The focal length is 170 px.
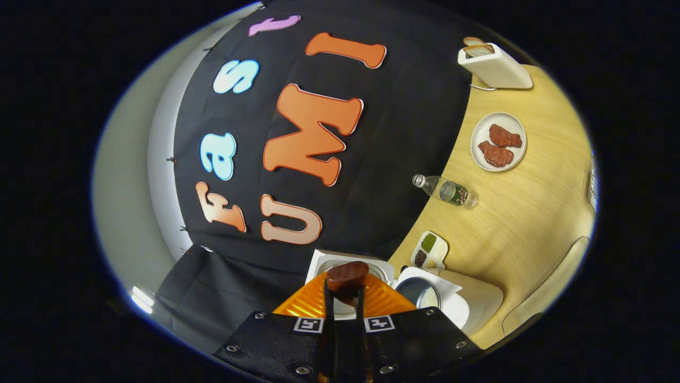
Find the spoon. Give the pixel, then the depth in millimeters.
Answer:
[346, 276], 114 millimeters

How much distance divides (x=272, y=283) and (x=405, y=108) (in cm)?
115.9

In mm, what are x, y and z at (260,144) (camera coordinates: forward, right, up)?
(571, -315, 222)

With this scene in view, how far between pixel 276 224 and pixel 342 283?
2.394ft

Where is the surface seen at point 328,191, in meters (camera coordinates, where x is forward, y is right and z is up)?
(0.678, -0.057, 0.017)

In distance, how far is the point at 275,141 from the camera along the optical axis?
562 mm

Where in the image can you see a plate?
(498, 141)

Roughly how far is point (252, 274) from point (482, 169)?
3.990 ft

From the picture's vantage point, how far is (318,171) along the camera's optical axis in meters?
0.63

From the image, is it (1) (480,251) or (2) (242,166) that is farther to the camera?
(2) (242,166)

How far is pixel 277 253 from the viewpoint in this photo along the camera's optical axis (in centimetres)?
85.3

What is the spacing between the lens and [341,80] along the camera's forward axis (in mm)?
467

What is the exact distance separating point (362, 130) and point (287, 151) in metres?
0.28

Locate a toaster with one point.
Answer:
(494,66)

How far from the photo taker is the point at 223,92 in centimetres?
44.3

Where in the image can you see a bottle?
[446, 190]

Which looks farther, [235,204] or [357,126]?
[235,204]

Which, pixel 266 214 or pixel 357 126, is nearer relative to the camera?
pixel 357 126

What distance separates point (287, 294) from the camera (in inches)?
29.48

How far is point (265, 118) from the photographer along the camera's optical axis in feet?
1.72

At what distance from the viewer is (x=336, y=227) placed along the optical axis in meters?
0.77
